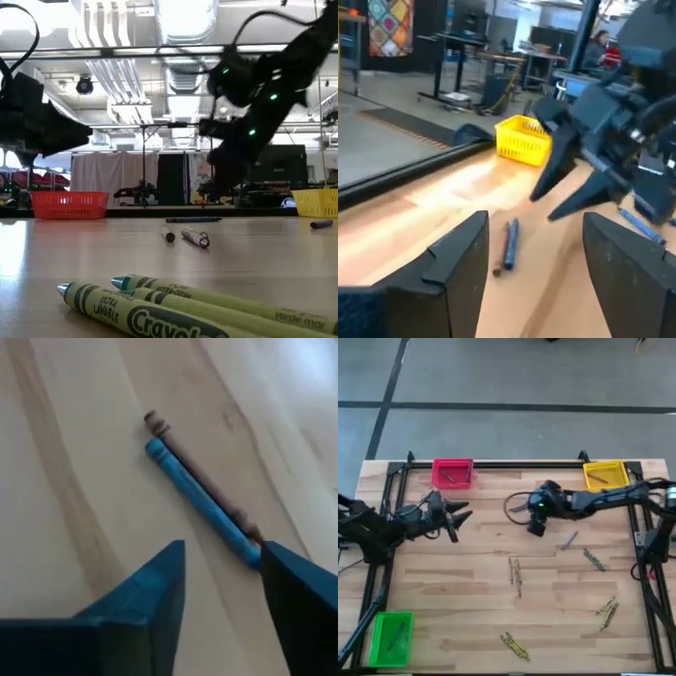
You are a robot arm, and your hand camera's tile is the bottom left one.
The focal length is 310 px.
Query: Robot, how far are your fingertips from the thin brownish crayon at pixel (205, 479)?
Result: 6.1 cm
